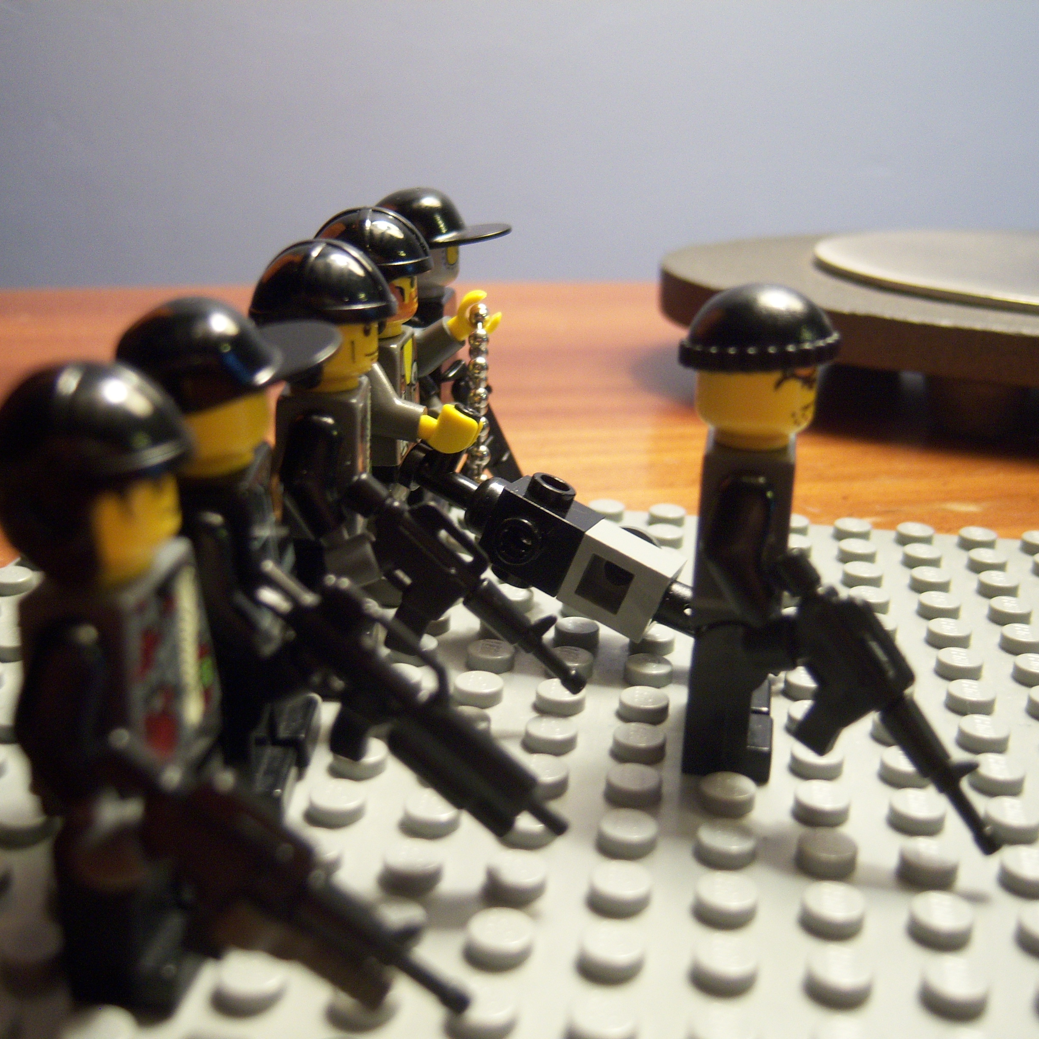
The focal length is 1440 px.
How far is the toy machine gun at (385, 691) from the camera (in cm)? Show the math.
Edges: (260, 567), (505, 834)
Physical size ~ 2.8 cm
Size in pixels = sqrt((505 - 260)**2 + (834 - 567)**2) = 362 px
Distance from the camera = focal length * physical size / size in pixels = 1440 * 2.8 / 362 = 11.1 cm
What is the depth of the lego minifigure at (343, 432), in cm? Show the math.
Edges: (321, 240), (371, 583)
Physical size ~ 3.4 cm
Size in pixels = sqrt((371 - 321)**2 + (583 - 240)**2) = 347 px
Distance from the camera = focal length * physical size / size in pixels = 1440 * 3.4 / 347 = 14.1 cm
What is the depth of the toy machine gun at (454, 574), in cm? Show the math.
Edges: (356, 477), (576, 692)
Physical size ~ 2.9 cm
Size in pixels = sqrt((576 - 356)**2 + (692 - 477)**2) = 308 px
Distance from the camera = focal length * physical size / size in pixels = 1440 * 2.9 / 308 = 13.6 cm
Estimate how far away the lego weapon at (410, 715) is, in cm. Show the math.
Edges: (261, 564), (507, 832)
Physical size ~ 2.8 cm
Size in pixels = sqrt((507 - 261)**2 + (832 - 564)**2) = 364 px
Distance from the camera = focal length * physical size / size in pixels = 1440 * 2.8 / 364 = 11.1 cm
